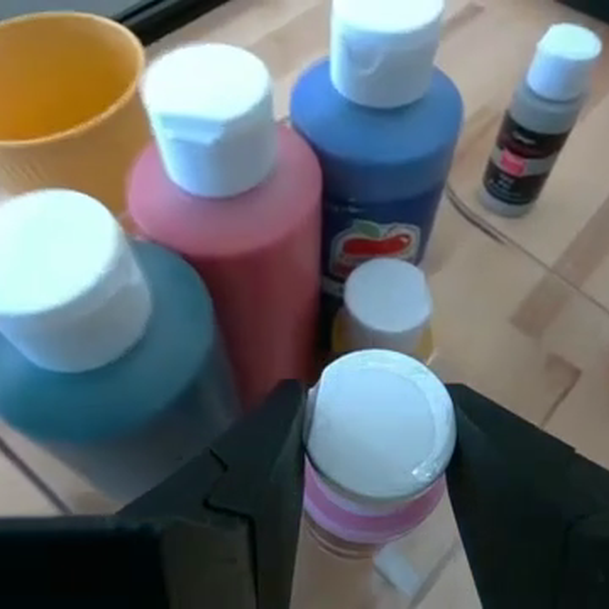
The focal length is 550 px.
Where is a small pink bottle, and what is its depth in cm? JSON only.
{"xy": [367, 449], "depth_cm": 9.0}
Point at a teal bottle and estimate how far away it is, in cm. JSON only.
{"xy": [75, 330], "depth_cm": 9.3}
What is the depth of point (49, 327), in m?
0.090
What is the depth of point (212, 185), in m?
0.124
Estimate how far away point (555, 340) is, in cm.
27.3
